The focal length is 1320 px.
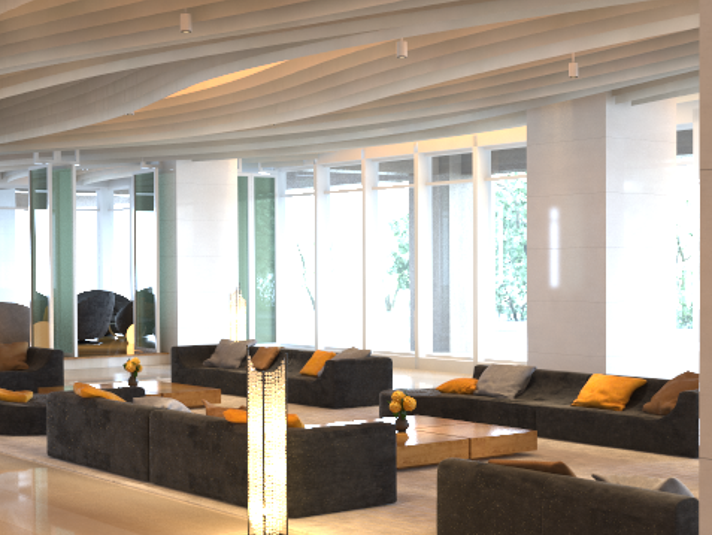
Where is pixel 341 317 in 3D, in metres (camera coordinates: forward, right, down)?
(23.43, -0.27, 0.89)

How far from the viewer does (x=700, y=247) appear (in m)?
2.89

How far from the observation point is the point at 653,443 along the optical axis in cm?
1166

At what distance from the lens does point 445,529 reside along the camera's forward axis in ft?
24.2

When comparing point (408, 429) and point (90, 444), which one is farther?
point (408, 429)

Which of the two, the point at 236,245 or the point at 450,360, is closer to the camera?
the point at 450,360

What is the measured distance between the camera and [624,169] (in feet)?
50.3

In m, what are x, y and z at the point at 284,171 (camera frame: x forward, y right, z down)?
(24.65, -1.34, -1.79)

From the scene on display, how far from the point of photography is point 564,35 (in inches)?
448

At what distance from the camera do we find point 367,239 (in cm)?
2256

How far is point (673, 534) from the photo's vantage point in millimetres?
6145

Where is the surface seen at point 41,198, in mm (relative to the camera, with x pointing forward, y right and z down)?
(21915, -5239, -1152)

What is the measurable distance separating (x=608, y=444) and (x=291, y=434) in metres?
4.38

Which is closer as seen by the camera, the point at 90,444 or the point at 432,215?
the point at 90,444

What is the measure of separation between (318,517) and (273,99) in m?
8.41

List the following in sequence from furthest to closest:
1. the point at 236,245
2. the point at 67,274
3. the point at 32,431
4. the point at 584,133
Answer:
1. the point at 236,245
2. the point at 67,274
3. the point at 584,133
4. the point at 32,431

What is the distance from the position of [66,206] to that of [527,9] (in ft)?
44.6

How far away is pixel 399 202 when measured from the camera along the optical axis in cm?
2217

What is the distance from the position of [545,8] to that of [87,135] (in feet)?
36.8

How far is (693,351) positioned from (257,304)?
30.9 ft

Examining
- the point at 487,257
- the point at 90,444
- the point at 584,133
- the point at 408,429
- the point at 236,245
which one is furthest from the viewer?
the point at 236,245

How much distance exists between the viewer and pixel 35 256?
22.2 meters

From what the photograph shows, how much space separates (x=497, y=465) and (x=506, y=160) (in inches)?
525
